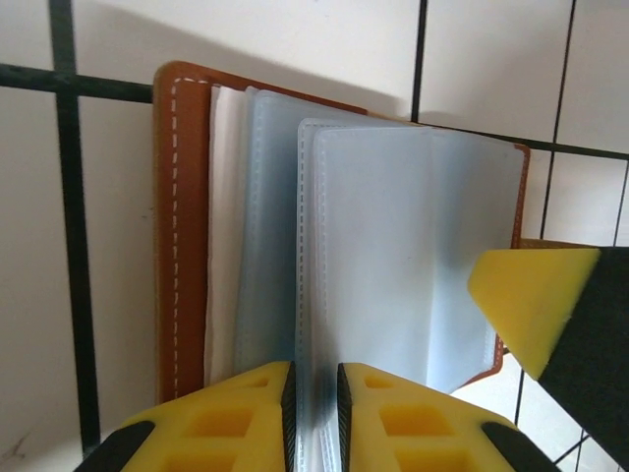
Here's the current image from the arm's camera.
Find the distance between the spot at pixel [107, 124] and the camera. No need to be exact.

Around 8 centimetres.

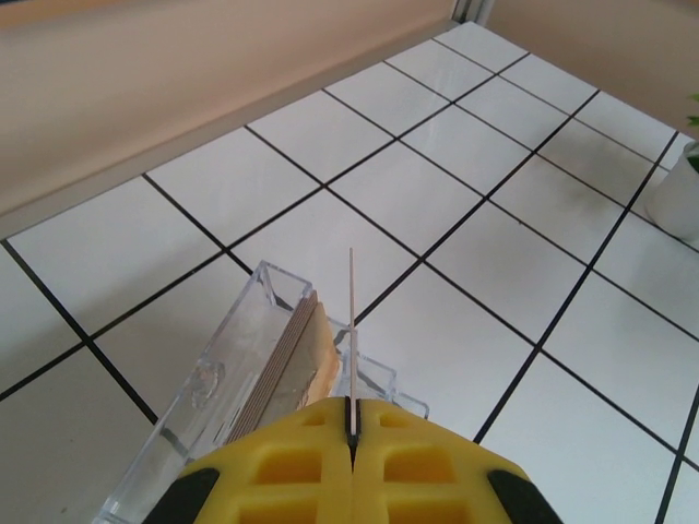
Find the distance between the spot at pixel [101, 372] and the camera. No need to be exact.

Around 24 centimetres.

